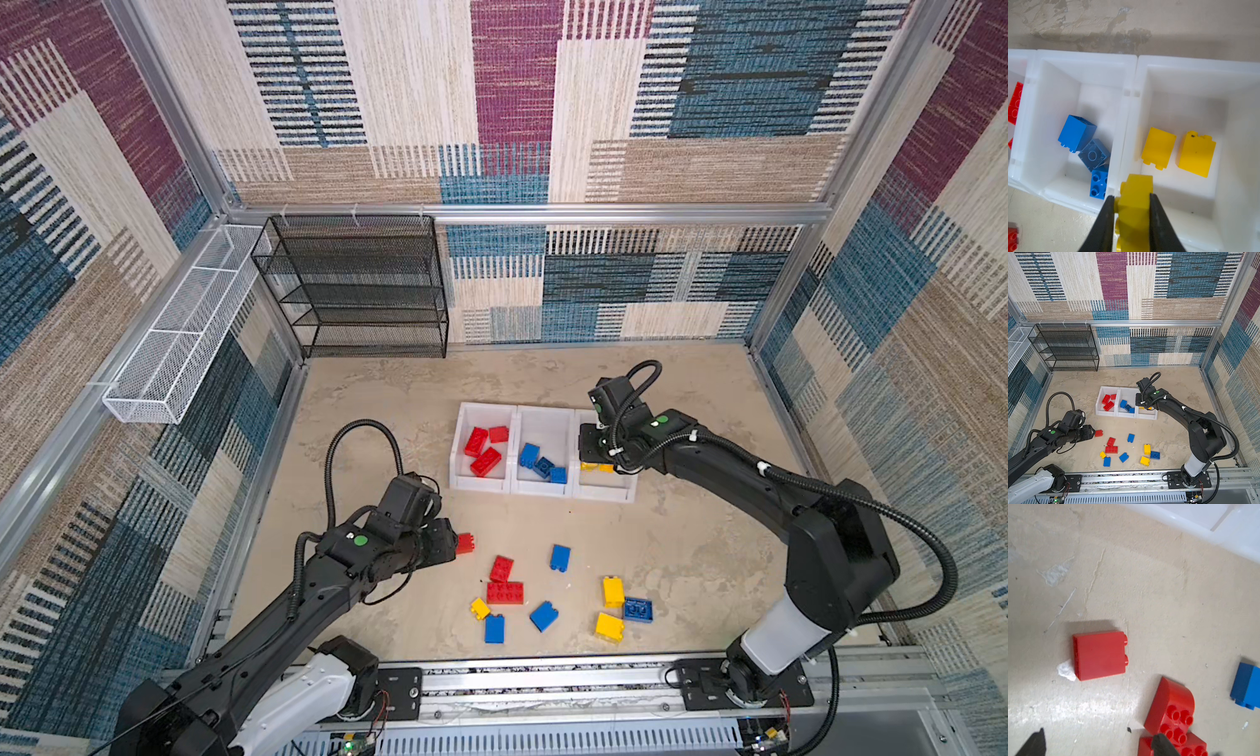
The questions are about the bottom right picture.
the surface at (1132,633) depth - 0.187 meters
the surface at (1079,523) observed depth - 0.156 meters
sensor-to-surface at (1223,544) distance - 0.187 meters
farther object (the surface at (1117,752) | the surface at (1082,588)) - the surface at (1117,752)
